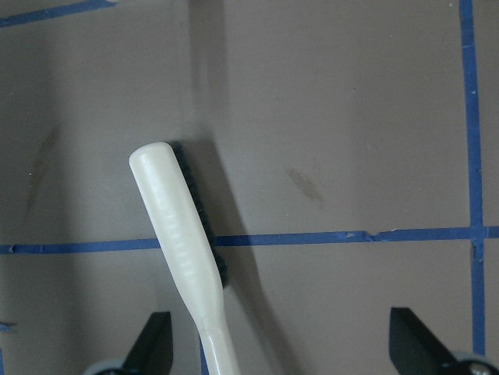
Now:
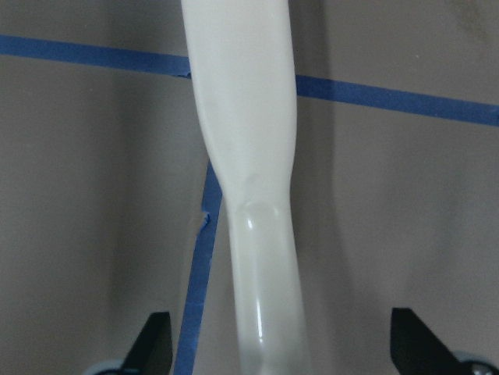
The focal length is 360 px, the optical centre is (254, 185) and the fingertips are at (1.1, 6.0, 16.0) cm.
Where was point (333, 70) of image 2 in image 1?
[247, 229]
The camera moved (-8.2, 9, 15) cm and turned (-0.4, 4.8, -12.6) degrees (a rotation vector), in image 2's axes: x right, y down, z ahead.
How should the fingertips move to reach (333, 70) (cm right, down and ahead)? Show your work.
Match in image 1: (247, 229)
Lens distortion: small
Corrected for the turn = (247, 229) rotated by (0.4, -4.8, 12.6) degrees = (208, 221)
Parallax in y = 221 - 70 = 151 px
Pixels from centre = 221 - 185 = 36 px
Depth = (focal length * move down - pixels from centre * move ahead) / parallax = (360 * 9 - 36 * 15) / 151 = (3240 - 540) / 151 = 2700 / 151 = 17.9 cm
Right of the camera = (x - centre x) * depth / focal length = (333 - 254) * 17.9 / 360 = 3.9 cm
Down from the camera = (y - centre y) * depth / focal length = (70 - 185) * 17.9 / 360 = -5.7 cm
Offset = (right, down, depth) - fingertips = (3.9, -5.7, 17.9) - (1.1, 6.0, 16.0) = (2.8, -11.7, 1.9) cm
Between the fingers? no
